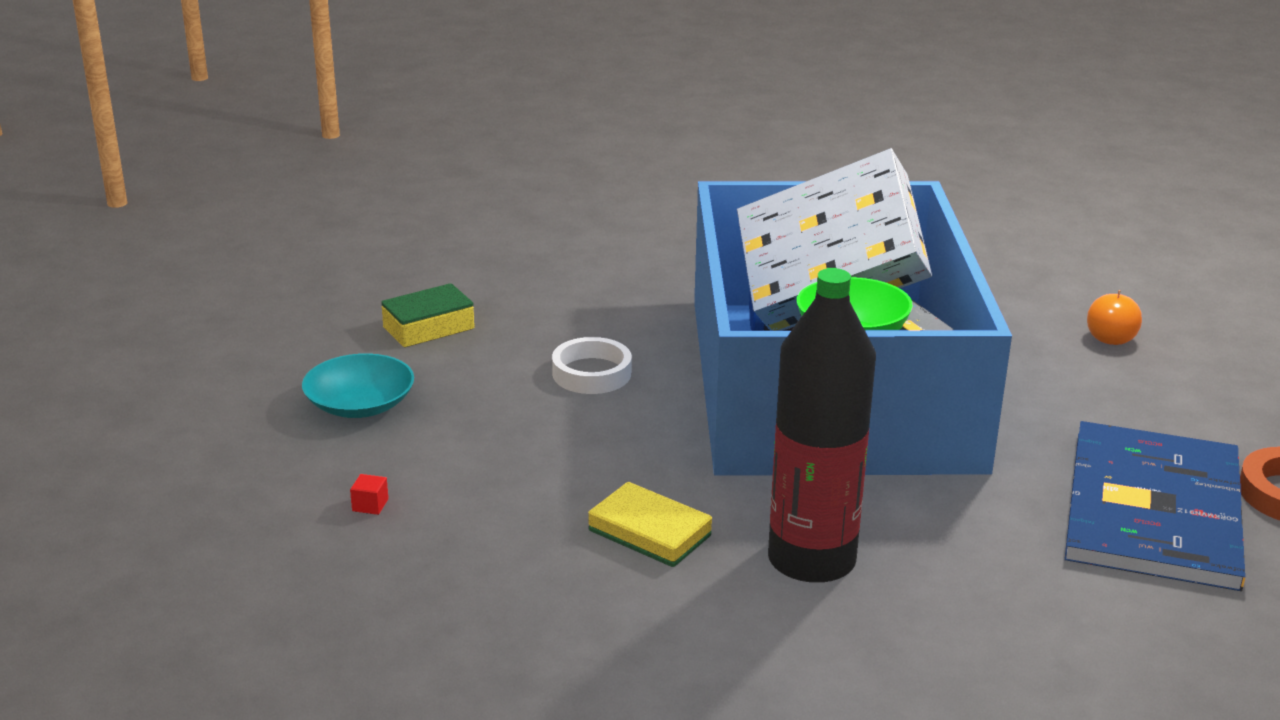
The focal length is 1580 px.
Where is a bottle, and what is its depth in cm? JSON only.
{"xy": [821, 437], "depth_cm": 145.2}
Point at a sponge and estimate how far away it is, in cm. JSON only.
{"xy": [427, 315], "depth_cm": 192.7}
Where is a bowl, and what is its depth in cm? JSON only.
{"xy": [358, 384], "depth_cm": 184.4}
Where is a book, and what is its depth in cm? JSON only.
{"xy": [1157, 506], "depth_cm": 162.1}
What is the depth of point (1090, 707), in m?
1.384
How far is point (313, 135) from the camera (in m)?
2.535
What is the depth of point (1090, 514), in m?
1.608
